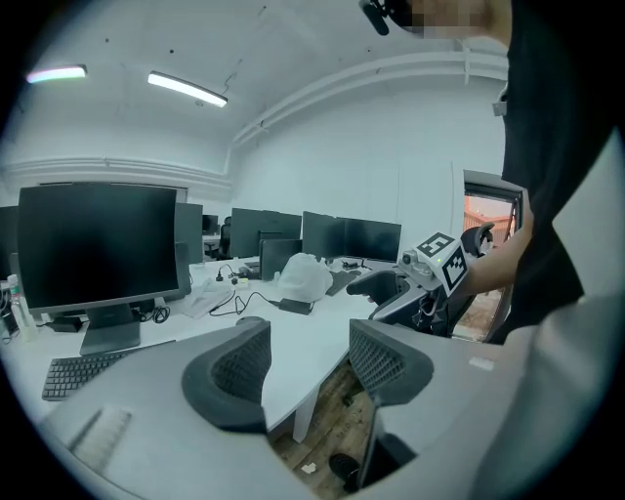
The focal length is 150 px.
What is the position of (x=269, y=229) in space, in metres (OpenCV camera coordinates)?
(-0.307, -0.147, 1.019)

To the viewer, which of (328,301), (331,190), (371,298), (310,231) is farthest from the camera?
(331,190)

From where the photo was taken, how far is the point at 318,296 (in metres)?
0.678

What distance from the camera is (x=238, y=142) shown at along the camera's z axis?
2579mm

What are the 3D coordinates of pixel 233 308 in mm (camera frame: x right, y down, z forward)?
(-323, 242, 543)

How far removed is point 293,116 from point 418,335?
122.60 inches

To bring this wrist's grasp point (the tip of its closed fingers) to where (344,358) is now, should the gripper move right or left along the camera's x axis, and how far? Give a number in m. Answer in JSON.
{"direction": "right", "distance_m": 0.085}

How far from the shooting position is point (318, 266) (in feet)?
2.296

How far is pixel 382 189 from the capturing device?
1.348 m

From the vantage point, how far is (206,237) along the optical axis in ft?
9.115

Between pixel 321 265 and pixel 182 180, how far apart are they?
365.8cm

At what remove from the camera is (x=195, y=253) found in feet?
2.245

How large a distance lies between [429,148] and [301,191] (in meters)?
1.612

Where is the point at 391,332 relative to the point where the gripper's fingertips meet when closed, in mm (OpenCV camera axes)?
(36, -7, -40)

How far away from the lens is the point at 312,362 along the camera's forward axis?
1.107ft

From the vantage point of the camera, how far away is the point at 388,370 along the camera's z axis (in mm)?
55

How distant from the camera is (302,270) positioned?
2.180 ft

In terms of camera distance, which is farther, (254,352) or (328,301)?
(328,301)

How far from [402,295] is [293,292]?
0.512 m

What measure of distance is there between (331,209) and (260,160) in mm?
2033

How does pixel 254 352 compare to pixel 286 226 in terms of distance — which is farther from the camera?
pixel 286 226

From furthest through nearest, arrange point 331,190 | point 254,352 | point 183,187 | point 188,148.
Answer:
point 183,187 → point 188,148 → point 331,190 → point 254,352

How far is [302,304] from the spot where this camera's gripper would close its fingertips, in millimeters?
530

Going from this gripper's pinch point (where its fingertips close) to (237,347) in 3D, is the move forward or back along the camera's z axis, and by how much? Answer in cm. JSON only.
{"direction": "back", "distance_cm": 4.1}

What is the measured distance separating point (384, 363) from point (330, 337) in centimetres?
45.7

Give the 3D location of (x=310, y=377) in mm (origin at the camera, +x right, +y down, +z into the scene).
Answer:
(-5, 309, 289)
